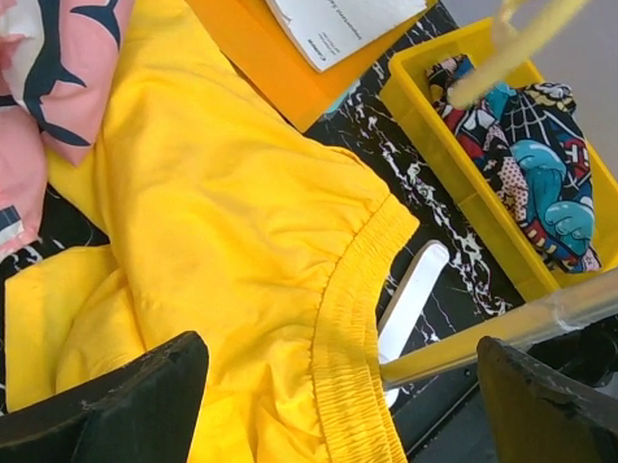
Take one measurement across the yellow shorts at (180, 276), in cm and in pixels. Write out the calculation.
Physical size: about 32.1 cm
Edge pixels: (16, 276), (384, 276)
Apparent size = 384 - 16 = 368 px
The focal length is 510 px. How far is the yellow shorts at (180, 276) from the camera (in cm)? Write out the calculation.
Depth = focal length * physical size / apparent size = 510 * 32.1 / 368 = 44.5 cm
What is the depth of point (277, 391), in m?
0.39
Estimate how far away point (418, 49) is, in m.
0.61
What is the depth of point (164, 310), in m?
0.37
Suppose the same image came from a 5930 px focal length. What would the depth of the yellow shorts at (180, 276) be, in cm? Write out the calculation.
Depth = focal length * physical size / apparent size = 5930 * 32.1 / 368 = 517.3 cm
